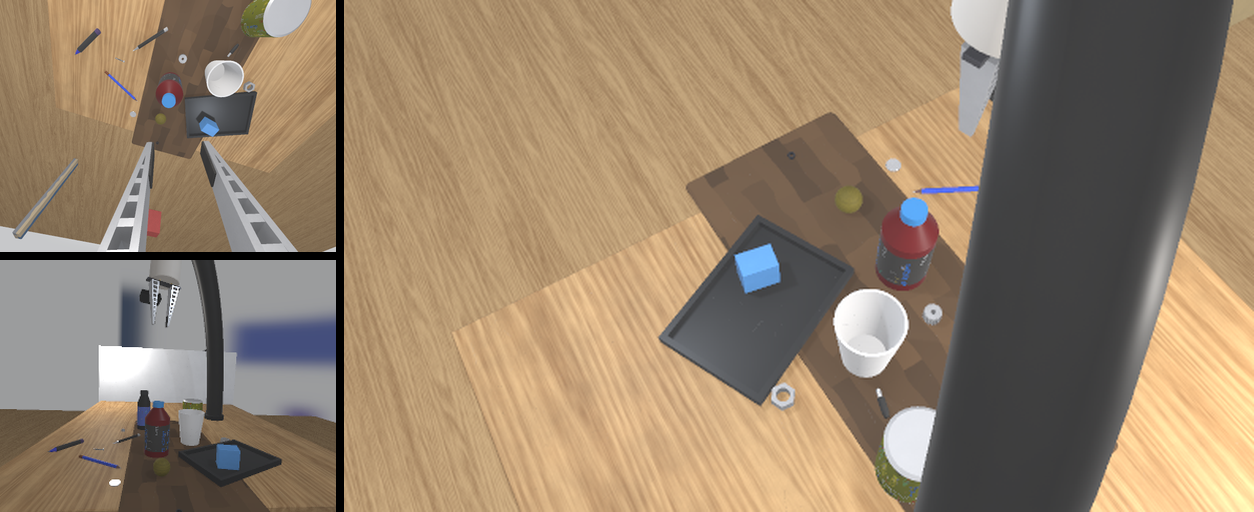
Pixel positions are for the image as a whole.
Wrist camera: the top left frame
Distance of the can from the lens? Tell me briefly. Its depth is about 24.7 centimetres.
gripper cam: up or down to line up with the pen at pixel (151, 38)? Tell me briefly. Shift up.
fingers to the cup how far
Tell me briefly. 35.1 centimetres, roughly.
Exercise: find the lateral displacement from the fingertips to the can. Tell me briefly. About 18.3 centimetres to the right.
What planar nudge makes the fingers point straight at the gear? Tell me briefly. Go 3.7 centimetres to the right and 3.5 centimetres up.
how far r the fingers from the plug
Tell me briefly. roughly 36.5 centimetres
